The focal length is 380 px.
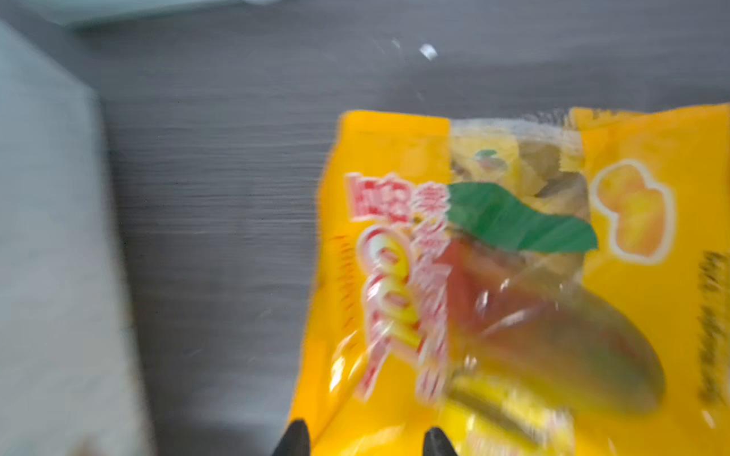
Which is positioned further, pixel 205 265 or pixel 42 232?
pixel 205 265

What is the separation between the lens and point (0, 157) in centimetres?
15.5

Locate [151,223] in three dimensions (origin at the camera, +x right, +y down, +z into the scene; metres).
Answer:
(-0.127, -0.003, 0.227)

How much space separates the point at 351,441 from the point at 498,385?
5.4 centimetres

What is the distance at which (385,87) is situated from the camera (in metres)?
0.217

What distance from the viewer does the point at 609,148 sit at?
134 mm

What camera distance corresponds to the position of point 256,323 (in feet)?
0.676

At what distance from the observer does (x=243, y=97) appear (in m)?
0.231

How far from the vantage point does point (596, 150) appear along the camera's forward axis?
0.135 metres

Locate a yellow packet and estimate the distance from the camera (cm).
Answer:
(525,325), 12.7 cm

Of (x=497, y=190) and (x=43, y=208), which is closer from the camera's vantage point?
(x=497, y=190)

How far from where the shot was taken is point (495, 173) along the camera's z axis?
0.134 meters

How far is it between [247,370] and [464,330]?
0.420 feet

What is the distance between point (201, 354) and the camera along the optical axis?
0.208 meters

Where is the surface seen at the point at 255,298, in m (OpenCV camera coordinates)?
(-0.060, 0.036, 0.209)

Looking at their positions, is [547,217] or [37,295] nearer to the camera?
[547,217]

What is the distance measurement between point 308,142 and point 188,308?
0.110m

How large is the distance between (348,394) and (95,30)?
281mm
